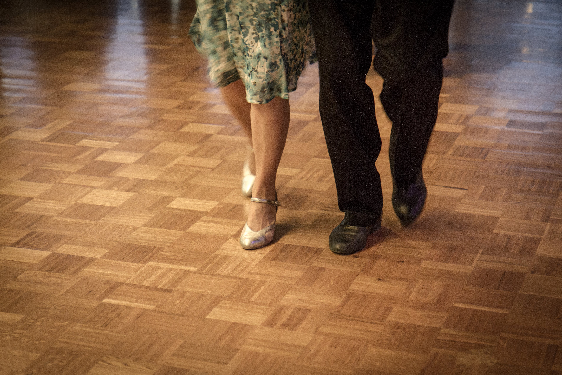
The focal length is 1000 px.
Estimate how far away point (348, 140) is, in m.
2.84
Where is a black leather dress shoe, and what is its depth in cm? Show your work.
Pixel: (350, 236)
Edge pixels: (330, 245), (380, 225)
Size in the image = sqrt((380 - 330)^2 + (245 - 225)^2) = 54 px
True size: about 15.7 cm
Depth = focal length * true size / size in the image = 1000 * 15.7 / 54 = 290.7 cm
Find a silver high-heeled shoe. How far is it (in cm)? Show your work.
Pixel: (260, 235)
Edge pixels: (249, 249), (276, 194)
Size in the image = sqrt((276 - 249)^2 + (249 - 194)^2) = 61 px
True size: about 18.3 cm
Depth = focal length * true size / size in the image = 1000 * 18.3 / 61 = 300.0 cm
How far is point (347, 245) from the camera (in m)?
2.91
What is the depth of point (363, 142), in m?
2.87
